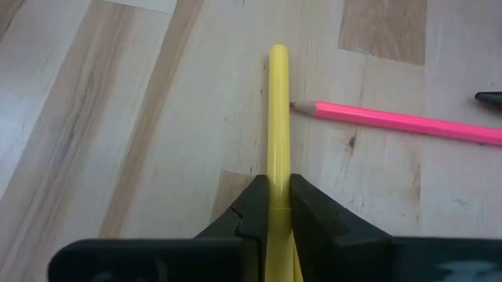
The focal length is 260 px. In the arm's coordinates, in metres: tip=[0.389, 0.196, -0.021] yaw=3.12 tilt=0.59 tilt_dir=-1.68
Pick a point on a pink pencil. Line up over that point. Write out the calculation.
Pink pencil: pixel (400, 122)
Where the gripper would land: (276, 185)
Offset right in the image ≈ 0.052 m
Offset up in the image ≈ 0.026 m
Image right, in the arm's axes = (cos(yaw), sin(yaw)) = (cos(3.12), sin(3.12)) = (-1.000, 0.022)
Image up, in the arm's axes = (-sin(yaw), cos(yaw)) = (-0.022, -1.000)
Move = offset right × image right + offset up × image up = 0.052 × (-1.000, 0.022) + 0.026 × (-0.022, -1.000) = (-0.053, -0.025) m
Goal = tip + move = (0.389, 0.196) + (-0.053, -0.025) = (0.336, 0.171) m
Distance to move = √((-0.053)² + (-0.025)²) = 0.059 m
Lined up before moving (within 0.02 m)? 0.059 ≥ 0.02, so no
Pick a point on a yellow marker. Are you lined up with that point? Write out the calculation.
Yellow marker: pixel (278, 117)
Where the gripper would land: (276, 185)
Offset right in the image ≈ -0.001 m
Offset up in the image ≈ 0.025 m
Image right, in the arm's axes = (cos(yaw), sin(yaw)) = (cos(3.12), sin(3.12)) = (-1.000, 0.022)
Image up, in the arm's axes = (-sin(yaw), cos(yaw)) = (-0.022, -1.000)
Move = offset right × image right + offset up × image up = -0.001 × (-1.000, 0.022) + 0.025 × (-0.022, -1.000) = (0.000, -0.025) m
Goal = tip + move = (0.389, 0.196) + (0.000, -0.025) = (0.389, 0.171) m
Distance to move = √(0.000² + (-0.025)²) = 0.025 m
Lined up (within 0.02 m)? 0.025 ≥ 0.02, so no
